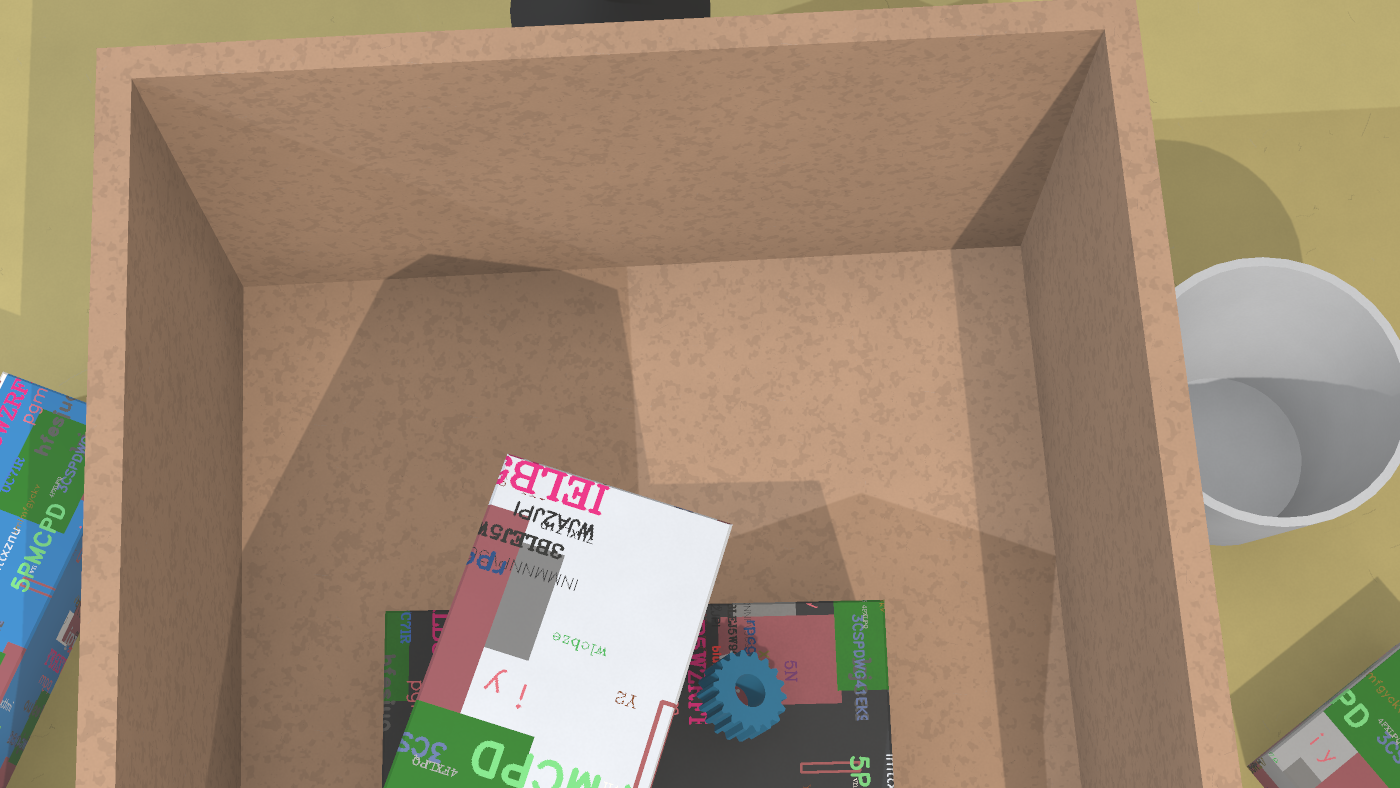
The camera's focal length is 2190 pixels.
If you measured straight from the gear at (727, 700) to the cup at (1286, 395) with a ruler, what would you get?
24.3 centimetres

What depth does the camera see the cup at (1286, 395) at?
76.5 centimetres, roughly.

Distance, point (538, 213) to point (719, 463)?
About 10.8 centimetres apart.

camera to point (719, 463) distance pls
Looks like 76.6 centimetres.

